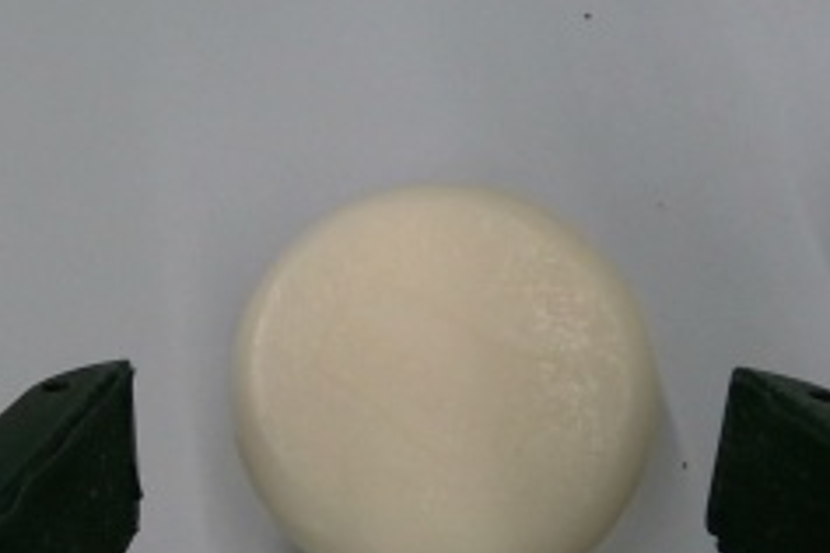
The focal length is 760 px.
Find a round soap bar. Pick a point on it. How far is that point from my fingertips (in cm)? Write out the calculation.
Where the fingertips would meet: pixel (409, 390), depth ≈ 11.2 cm
Round soap bar: pixel (443, 390), depth ≈ 10.9 cm
Forward = object depth - fingertip depth = 10.9 - 11.2 = -0.3 cm
Right of the fingertips ≈ 0.5 cm
Down from the fingertips ≈ 0.0 cm
Total distance = sqrt(forward^2 + right^2 + down^2) = sqrt((-0.3)^2 + 0.5^2 + 0.0^2) = 0.6 cm
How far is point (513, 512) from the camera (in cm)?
10.4
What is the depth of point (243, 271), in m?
0.154
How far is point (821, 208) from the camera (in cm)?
15.2
